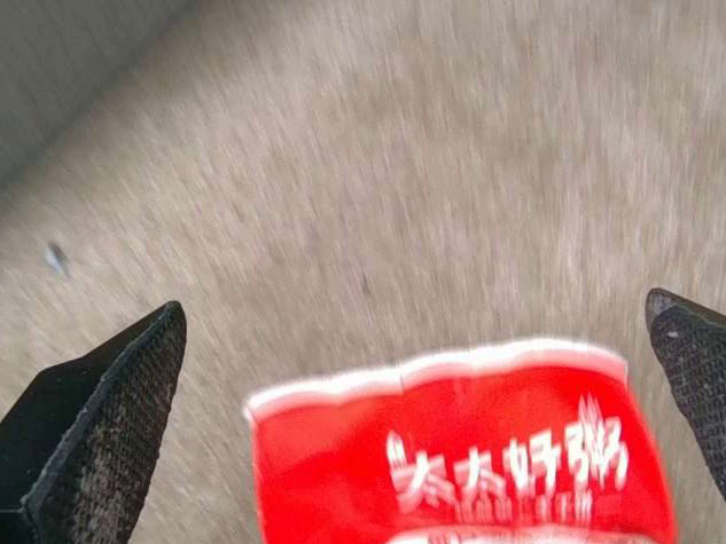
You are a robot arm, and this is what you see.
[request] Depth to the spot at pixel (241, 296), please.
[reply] 31.1cm
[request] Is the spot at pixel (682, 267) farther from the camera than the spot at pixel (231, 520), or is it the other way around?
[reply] The spot at pixel (682, 267)
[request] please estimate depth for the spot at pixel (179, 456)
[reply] 27.0cm
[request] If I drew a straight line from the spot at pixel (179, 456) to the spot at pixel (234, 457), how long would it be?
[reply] 2.8cm
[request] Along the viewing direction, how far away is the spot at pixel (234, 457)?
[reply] 26.8cm
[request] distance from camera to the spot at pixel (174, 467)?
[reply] 26.7cm
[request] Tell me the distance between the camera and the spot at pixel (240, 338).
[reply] 29.9cm
